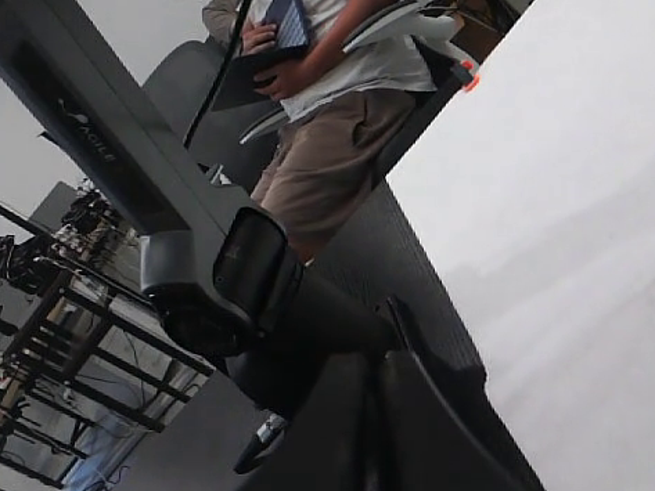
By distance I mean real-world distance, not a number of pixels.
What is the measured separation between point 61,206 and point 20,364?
1012 mm

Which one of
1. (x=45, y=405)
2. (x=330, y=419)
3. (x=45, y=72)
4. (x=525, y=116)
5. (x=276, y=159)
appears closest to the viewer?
(x=330, y=419)

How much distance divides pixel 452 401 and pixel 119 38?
8.310 ft

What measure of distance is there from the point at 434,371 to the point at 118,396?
2.022 m

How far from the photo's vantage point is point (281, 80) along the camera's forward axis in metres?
1.443

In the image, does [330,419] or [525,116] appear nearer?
[330,419]

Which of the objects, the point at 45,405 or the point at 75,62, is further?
the point at 45,405

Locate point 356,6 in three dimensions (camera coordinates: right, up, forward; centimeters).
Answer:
(5.6, 46.4, 130.2)

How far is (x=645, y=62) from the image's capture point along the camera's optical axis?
436 mm

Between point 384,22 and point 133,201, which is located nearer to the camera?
point 133,201

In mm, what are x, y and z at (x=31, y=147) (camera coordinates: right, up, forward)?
(-1172, 393, 2802)

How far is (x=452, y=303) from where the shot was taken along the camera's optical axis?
45.8cm

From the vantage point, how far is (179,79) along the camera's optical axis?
1921 millimetres

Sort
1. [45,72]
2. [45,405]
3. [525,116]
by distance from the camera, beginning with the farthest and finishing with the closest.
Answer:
[45,405] → [525,116] → [45,72]

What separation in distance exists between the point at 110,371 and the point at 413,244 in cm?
190.6

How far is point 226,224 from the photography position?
41.8 cm

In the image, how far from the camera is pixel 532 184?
18.22 inches

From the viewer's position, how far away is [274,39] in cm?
145.9

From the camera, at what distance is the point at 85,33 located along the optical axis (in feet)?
1.124

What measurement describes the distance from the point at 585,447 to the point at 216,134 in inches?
63.12

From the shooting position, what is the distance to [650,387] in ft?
0.967

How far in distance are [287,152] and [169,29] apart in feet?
4.330

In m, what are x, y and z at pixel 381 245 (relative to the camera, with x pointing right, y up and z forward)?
(0.048, 0.000, 0.605)
